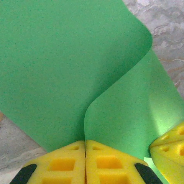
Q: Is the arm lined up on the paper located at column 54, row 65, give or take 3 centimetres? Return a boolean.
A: false
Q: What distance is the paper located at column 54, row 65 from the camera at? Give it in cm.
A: 8.3 centimetres
